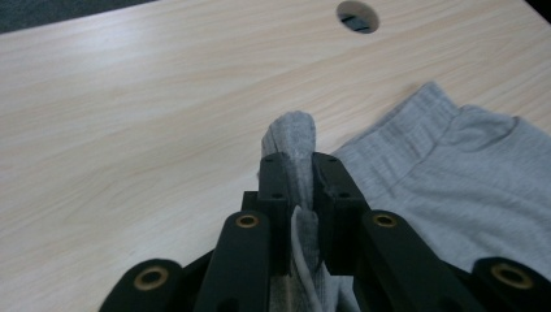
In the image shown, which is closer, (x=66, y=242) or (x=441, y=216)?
(x=66, y=242)

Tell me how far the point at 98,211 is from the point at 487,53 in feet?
1.36

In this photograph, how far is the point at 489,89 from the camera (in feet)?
0.98

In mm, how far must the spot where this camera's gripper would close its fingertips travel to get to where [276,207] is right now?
41

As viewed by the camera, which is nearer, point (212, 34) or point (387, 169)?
point (387, 169)

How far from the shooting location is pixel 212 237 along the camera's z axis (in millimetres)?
193

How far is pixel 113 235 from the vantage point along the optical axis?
0.18 m

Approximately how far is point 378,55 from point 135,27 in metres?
0.23

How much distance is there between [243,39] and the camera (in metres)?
0.27

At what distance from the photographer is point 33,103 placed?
0.20 meters

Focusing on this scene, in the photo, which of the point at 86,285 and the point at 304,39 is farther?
the point at 304,39

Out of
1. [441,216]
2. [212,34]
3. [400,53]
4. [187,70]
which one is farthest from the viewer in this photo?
[400,53]

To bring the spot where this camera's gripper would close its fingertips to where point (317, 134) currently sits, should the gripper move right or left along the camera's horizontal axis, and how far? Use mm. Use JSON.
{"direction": "right", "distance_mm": 26}

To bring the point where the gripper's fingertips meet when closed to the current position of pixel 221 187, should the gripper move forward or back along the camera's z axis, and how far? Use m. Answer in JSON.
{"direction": "forward", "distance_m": 0.093}

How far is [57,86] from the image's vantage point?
0.700 feet

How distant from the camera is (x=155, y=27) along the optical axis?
0.25 metres

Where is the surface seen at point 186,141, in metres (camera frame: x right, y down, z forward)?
(-0.068, -0.012, 0.216)

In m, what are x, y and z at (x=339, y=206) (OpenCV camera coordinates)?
(0.016, 0.013, 0.072)

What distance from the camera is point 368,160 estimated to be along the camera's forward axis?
0.22 meters

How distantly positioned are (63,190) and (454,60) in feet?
1.25

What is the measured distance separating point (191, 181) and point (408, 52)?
25.8 centimetres

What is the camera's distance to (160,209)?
0.633 ft

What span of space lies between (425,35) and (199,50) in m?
0.25

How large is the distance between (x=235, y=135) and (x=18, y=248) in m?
0.15

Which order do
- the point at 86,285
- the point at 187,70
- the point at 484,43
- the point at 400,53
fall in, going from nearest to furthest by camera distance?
the point at 86,285 < the point at 187,70 < the point at 400,53 < the point at 484,43

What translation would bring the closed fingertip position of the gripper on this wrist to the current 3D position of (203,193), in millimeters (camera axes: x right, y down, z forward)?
(-61, 19, 89)

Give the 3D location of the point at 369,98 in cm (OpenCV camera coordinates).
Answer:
(8.8, -5.5, 26.5)
